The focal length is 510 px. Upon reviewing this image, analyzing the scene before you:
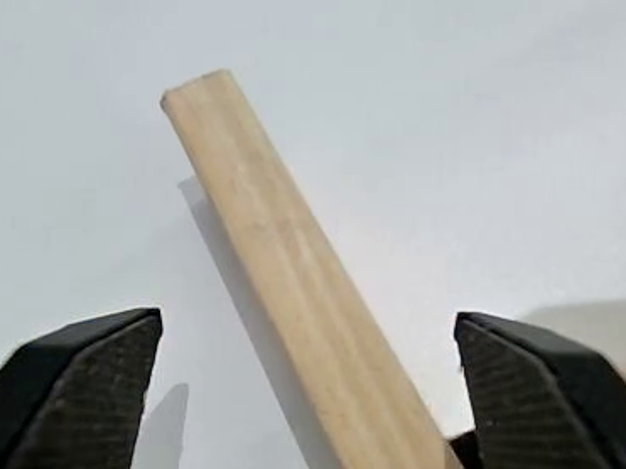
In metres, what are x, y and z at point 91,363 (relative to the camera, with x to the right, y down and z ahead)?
(-0.032, 0.019, 0.072)

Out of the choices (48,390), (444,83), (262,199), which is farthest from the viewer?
(444,83)

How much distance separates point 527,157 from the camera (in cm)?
15.2

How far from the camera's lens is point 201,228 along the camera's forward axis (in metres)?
0.160

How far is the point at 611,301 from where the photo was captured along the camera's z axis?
12.8cm

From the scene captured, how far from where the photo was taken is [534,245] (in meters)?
0.139

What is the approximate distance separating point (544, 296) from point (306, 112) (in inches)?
3.65

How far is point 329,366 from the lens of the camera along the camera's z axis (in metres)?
0.106

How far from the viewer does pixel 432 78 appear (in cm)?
17.1

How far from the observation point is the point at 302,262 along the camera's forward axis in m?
0.120

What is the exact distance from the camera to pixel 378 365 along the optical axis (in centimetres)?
10.5

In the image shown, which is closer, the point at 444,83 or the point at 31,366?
the point at 31,366

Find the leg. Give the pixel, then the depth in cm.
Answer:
(280,247), 12.2 cm

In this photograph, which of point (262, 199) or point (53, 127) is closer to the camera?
point (262, 199)

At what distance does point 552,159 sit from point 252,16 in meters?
0.116

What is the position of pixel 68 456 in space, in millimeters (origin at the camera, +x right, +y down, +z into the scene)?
(-32, 29, 62)

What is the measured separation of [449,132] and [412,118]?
1.2 centimetres

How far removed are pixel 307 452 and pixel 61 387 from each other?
0.248ft
